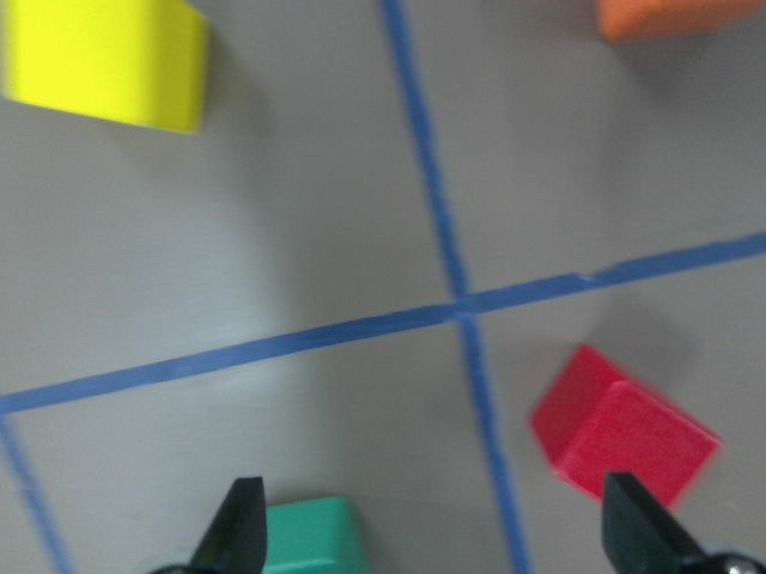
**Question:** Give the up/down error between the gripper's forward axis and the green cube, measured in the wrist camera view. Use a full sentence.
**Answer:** From the hand camera's perspective, the green cube is offset from the gripper centerline by 0.064 m down.

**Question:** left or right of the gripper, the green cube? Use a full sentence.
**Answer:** With respect to the fingers, the green cube is located on the left.

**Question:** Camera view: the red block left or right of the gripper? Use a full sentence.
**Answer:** The red block lies to the gripper's right.

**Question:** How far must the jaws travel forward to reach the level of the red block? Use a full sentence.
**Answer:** Projected onto the approach axis, the distance from the fingertips to the red block comes to 0.059 m.

